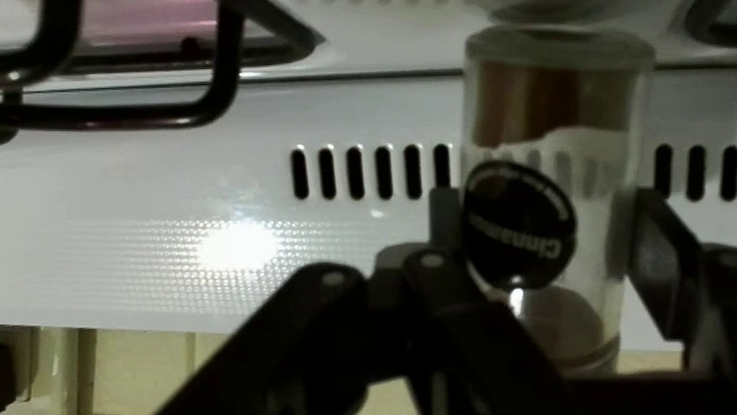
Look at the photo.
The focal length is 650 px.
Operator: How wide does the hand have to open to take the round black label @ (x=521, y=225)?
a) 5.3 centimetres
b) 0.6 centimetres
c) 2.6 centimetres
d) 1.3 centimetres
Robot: c
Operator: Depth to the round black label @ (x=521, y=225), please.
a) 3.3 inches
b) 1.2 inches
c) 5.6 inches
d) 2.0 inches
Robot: c
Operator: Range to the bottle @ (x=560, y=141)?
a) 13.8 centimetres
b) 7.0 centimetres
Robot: a
